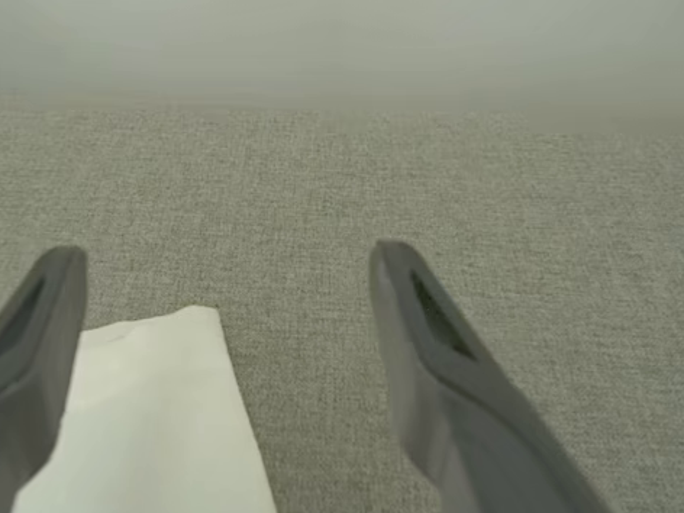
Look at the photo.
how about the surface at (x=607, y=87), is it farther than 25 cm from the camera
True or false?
true

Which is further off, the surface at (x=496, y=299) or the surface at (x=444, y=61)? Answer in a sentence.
In terms of distance to the camera, between the surface at (x=496, y=299) and the surface at (x=444, y=61) the larger belongs to the surface at (x=444, y=61).

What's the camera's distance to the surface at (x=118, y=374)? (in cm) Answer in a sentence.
From the viewpoint of this photo, the surface at (x=118, y=374) is 18.7 cm away.

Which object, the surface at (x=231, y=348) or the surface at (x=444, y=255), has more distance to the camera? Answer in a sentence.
When the surface at (x=231, y=348) and the surface at (x=444, y=255) are compared by camera distance, the farther is the surface at (x=444, y=255).

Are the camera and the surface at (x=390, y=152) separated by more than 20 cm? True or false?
true

